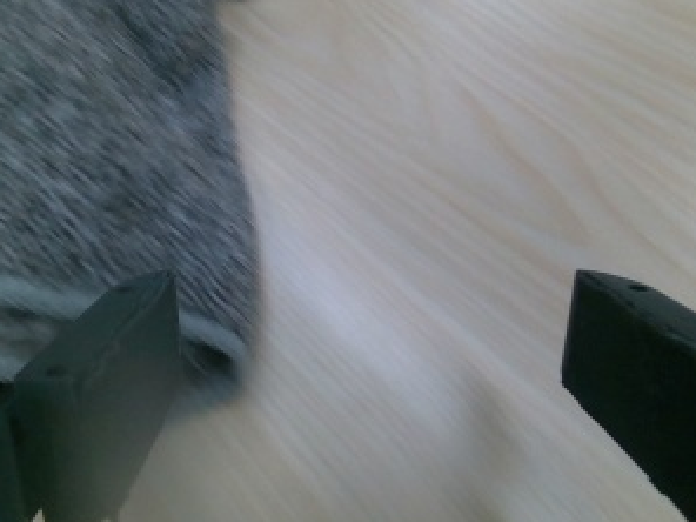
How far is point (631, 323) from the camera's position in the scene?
0.078 m

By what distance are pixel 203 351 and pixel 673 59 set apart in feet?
0.624

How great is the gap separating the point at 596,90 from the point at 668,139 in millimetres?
29

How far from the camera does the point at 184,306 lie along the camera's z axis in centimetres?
10.1

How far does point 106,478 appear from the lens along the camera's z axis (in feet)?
0.215

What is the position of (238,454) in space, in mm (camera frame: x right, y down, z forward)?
(-27, 47, 122)

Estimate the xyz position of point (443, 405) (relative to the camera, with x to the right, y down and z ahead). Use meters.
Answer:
(0.024, 0.037, 0.130)

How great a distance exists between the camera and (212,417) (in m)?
0.126

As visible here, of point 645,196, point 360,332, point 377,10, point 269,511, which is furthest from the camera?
point 377,10

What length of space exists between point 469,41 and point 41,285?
0.163 metres

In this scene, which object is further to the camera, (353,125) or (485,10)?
(485,10)

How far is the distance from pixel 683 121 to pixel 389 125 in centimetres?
9.8

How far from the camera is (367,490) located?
0.120m

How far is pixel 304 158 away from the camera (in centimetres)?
16.4

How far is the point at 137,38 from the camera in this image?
0.532ft

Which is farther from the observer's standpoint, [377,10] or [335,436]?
[377,10]

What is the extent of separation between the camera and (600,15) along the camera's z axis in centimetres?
19.9

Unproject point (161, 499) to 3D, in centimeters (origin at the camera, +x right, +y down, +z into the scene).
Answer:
(-4.4, 5.6, 11.7)

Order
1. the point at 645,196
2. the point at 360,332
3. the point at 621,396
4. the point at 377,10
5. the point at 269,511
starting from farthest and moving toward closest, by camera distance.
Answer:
the point at 377,10 > the point at 645,196 > the point at 360,332 > the point at 269,511 > the point at 621,396

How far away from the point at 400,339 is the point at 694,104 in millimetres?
134

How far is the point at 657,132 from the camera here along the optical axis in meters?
0.172

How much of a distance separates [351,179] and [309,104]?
0.035 metres

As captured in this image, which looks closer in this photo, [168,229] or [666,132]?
[168,229]
